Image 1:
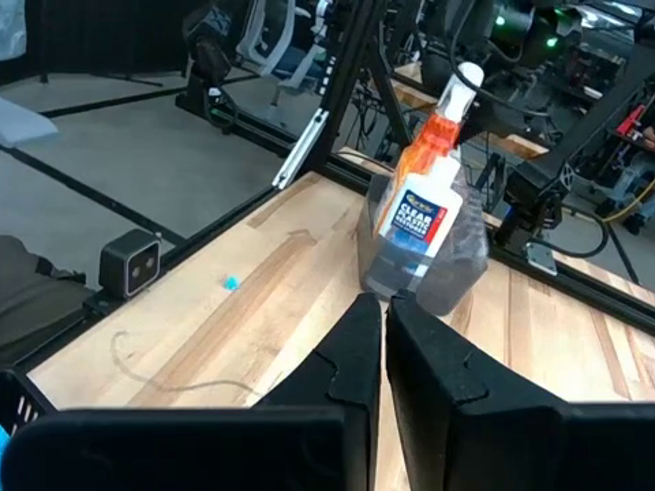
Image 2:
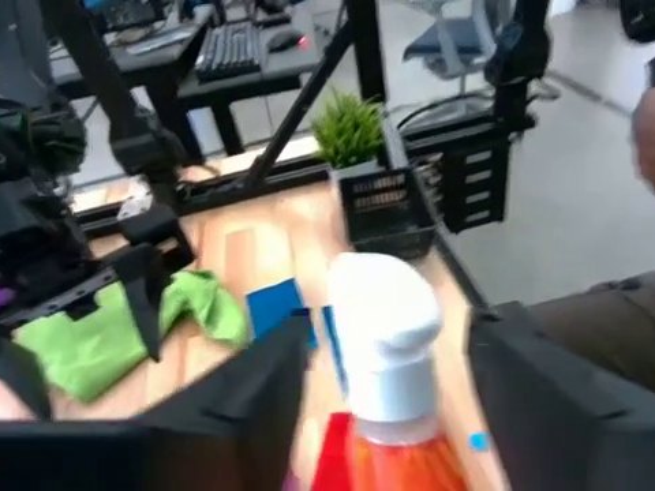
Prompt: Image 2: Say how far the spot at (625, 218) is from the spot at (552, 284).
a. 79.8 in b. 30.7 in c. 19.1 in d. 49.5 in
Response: c

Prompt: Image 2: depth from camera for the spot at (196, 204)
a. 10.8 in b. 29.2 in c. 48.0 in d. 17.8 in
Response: b

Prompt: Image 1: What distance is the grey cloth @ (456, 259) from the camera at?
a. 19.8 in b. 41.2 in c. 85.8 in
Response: a

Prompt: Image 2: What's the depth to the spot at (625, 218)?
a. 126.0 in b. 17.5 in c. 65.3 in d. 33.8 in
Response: c

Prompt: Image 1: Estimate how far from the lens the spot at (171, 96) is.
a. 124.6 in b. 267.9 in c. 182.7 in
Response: a

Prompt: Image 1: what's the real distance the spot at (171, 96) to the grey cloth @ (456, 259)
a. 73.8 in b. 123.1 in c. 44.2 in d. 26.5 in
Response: b

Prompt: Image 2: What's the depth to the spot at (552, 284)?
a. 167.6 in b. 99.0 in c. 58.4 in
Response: c

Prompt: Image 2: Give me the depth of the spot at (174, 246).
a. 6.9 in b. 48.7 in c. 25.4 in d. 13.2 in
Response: d

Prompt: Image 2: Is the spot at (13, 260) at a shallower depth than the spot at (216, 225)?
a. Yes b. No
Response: a

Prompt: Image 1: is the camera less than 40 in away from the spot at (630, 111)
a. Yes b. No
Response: a

